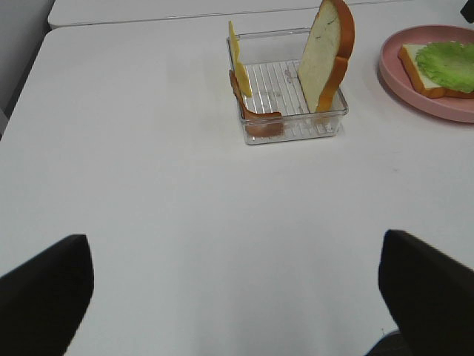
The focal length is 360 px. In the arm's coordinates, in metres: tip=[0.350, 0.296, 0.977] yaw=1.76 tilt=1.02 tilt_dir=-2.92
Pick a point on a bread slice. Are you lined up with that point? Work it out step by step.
Bread slice: at (329, 44)
Going straight down, the gripper lands: below the picture
Gap right in the picture ≈ 0.110 m
Gap up in the picture ≈ 0.335 m
Picture right, in the arm's axes = (cos(yaw), sin(yaw)) = (cos(1.76), sin(1.76)) = (-0.188, 0.982)
Picture up, in the arm's axes = (-sin(yaw), cos(yaw)) = (-0.982, -0.188)
Move = gap right × picture right + gap up × picture up = 0.110 × (-0.188, 0.982) + 0.335 × (-0.982, -0.188) = (-0.350, 0.045) m
Goal = tip + move = (0.350, 0.296) + (-0.350, 0.045) = (0.000, 0.341) m
Distance to move = √((-0.350)² + 0.045²) = 0.353 m
Lined up (within 0.02 m)? 0.353 ≥ 0.02, so no
